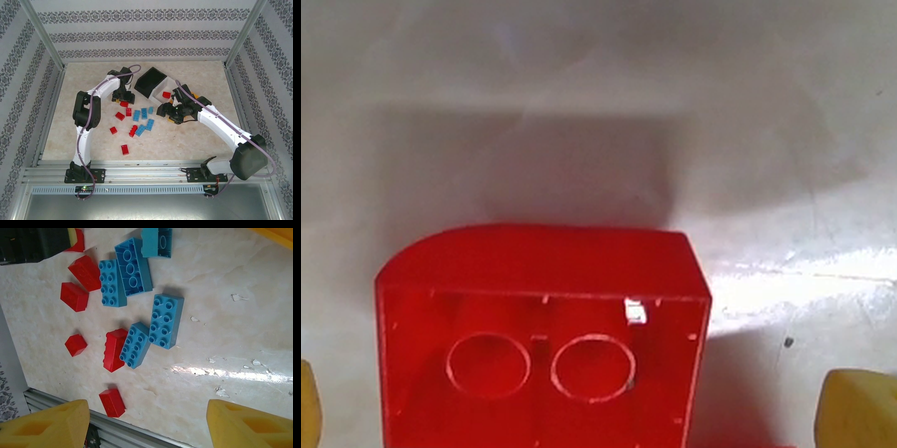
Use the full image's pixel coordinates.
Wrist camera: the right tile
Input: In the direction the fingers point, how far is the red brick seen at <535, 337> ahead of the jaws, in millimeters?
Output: 7 mm
